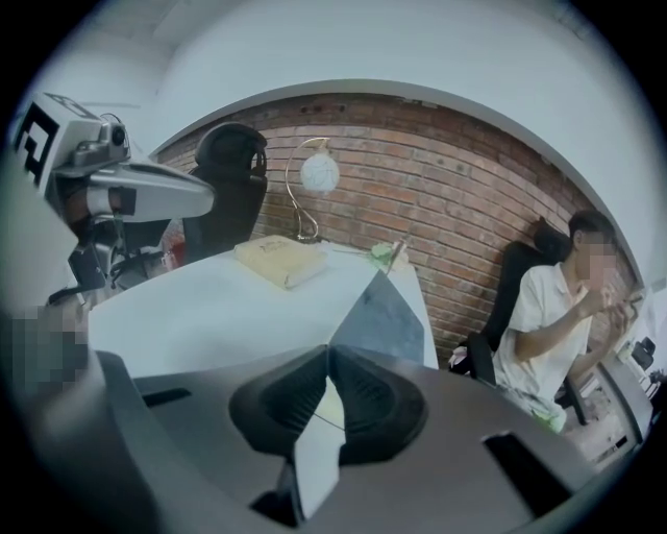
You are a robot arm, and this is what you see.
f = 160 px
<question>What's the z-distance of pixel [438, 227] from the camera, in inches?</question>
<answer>~22.9 in</answer>
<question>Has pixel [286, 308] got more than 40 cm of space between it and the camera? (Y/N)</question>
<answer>N</answer>
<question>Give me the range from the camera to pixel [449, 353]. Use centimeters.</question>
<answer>~74.7 cm</answer>
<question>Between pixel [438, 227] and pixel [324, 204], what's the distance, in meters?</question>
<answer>~0.513 m</answer>
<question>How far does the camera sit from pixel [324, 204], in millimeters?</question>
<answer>~705 mm</answer>
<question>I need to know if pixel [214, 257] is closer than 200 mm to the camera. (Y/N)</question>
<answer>N</answer>
